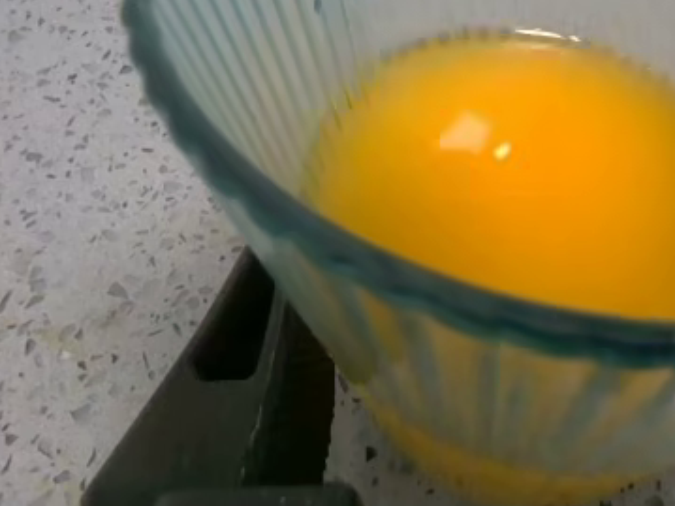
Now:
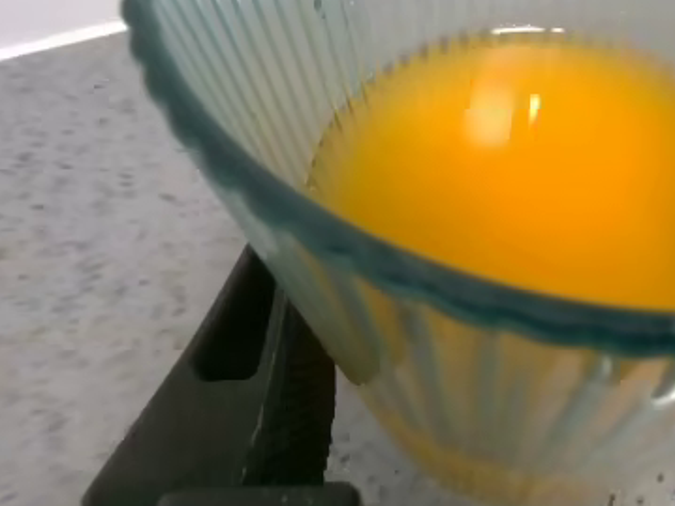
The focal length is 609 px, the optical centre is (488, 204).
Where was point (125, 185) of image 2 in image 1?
out of view
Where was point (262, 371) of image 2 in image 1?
on the gripper
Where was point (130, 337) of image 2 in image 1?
out of view
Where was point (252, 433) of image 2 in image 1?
on the gripper
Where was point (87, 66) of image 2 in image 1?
out of view
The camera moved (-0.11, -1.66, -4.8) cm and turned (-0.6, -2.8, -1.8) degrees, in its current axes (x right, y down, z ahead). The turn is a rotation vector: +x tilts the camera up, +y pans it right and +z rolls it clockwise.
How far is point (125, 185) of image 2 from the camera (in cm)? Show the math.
In image 1: out of view, so can't triangulate
Depth: about 21.9 cm
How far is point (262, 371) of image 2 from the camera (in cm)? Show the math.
In image 1: it moves with the camera, so can't triangulate
Depth: about 7.7 cm
